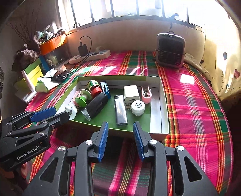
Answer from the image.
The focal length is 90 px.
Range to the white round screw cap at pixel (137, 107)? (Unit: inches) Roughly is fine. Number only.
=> 7
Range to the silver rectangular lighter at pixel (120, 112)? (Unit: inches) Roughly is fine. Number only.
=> 7
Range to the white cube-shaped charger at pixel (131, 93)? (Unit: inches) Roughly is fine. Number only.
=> 8
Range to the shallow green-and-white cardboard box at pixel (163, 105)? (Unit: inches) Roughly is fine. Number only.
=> 7
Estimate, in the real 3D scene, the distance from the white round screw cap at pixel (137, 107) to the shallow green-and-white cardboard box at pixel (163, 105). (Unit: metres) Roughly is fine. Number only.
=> 0.05
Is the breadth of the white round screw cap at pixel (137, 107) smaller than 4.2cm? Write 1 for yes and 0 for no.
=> 1
